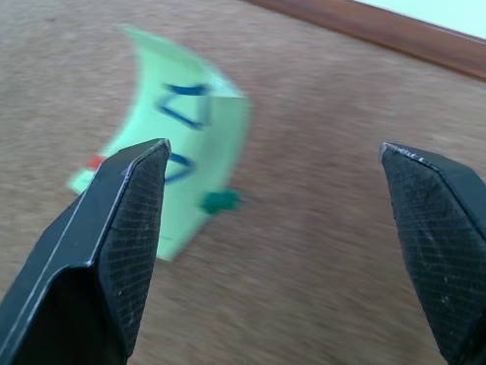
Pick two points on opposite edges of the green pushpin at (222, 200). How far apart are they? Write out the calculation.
Actual size: about 1.5 cm
Endpoints: (200, 207), (239, 196)
Size in the image = sqrt((239 - 200)^2 + (207 - 196)^2) = 41 px
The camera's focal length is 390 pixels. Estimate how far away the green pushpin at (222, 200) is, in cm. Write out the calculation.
Depth = focal length * actual size / size in the image = 390 * 1.5 / 41 = 14.3 cm
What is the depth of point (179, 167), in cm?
14.8
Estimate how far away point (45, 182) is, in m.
0.158
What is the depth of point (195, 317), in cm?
12.0
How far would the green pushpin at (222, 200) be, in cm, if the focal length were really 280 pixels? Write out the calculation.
Depth = focal length * actual size / size in the image = 280 * 1.5 / 41 = 10.2 cm
